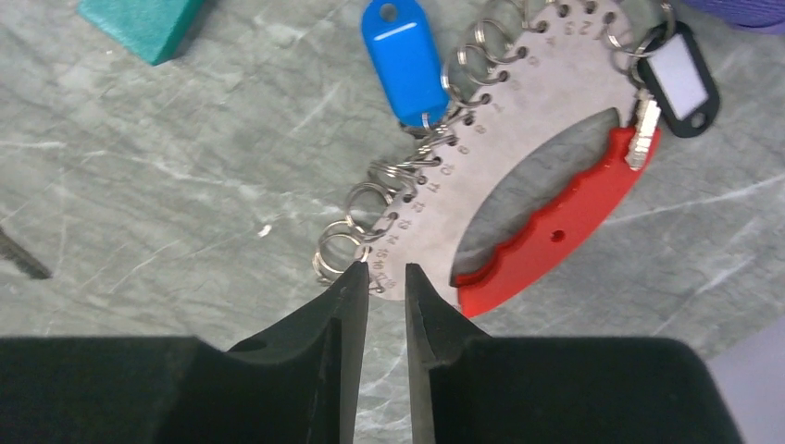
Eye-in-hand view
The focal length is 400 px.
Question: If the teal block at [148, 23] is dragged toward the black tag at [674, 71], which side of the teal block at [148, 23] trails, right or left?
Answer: left

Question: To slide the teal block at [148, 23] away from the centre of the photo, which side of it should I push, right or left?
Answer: right

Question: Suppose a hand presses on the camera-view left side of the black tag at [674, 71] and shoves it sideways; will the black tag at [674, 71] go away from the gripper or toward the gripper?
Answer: away from the gripper

